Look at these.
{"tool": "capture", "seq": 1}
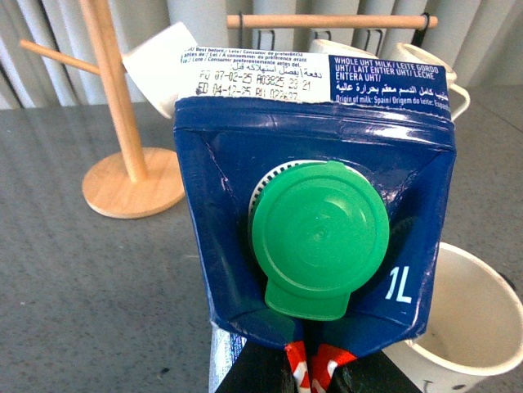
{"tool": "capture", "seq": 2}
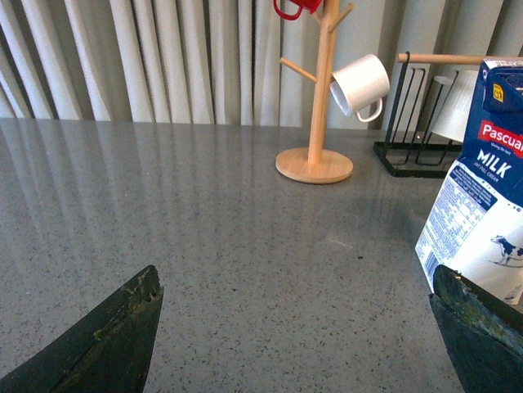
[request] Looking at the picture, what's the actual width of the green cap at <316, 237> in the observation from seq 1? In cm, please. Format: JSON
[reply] {"estimate_cm": 2.9}
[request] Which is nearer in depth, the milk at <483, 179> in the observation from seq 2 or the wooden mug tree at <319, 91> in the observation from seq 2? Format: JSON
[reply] {"estimate": "milk"}
